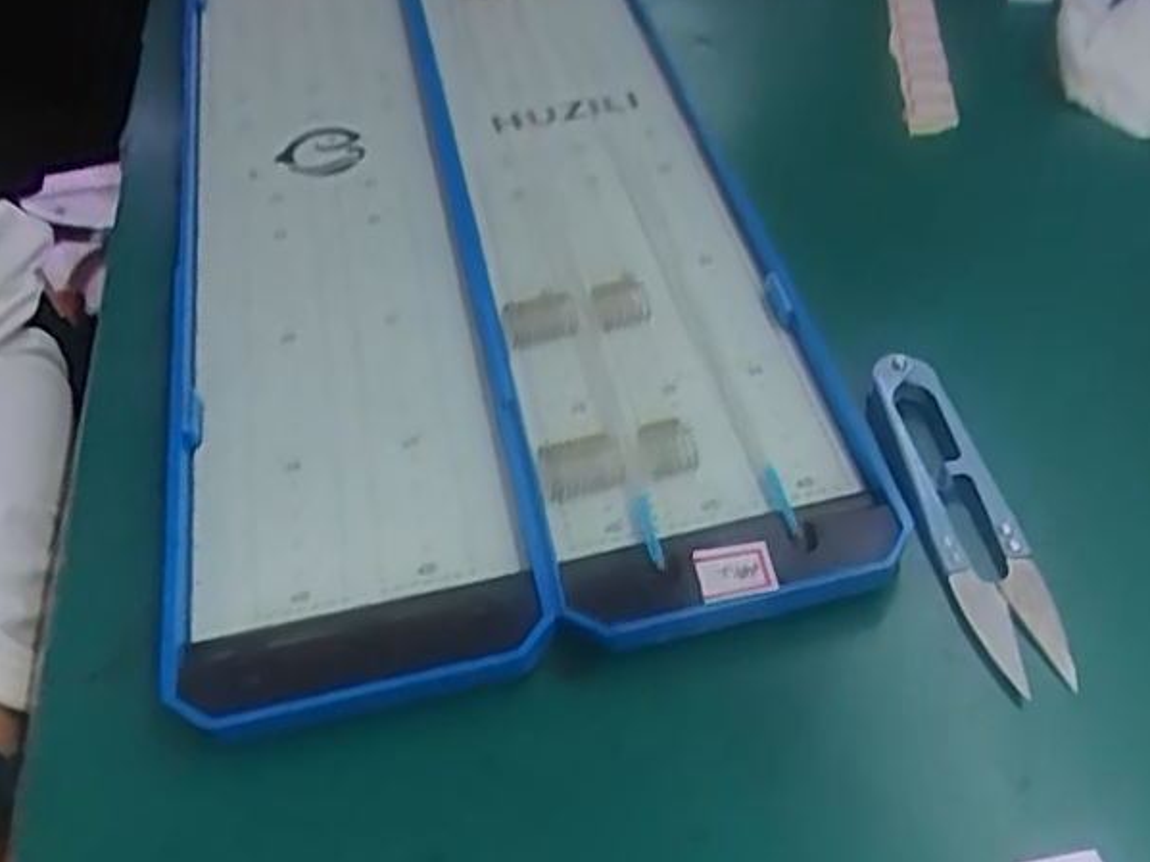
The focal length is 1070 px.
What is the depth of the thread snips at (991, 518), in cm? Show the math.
Opposite edges: (900, 354), (1070, 690)
True size ≈ 9.5 cm
Apparent size = √((1070 − 900)² + (690 − 354)²) = 377 px
Distance = focal length × true size / apparent size = 1070 × 9.5 / 377 = 27.0 cm
